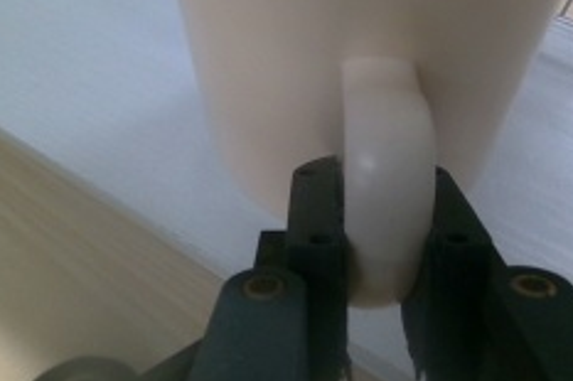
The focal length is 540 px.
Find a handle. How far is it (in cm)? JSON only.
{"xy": [389, 129], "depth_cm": 7.2}
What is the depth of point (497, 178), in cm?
16.6
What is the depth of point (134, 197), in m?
0.154
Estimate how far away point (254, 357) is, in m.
0.059
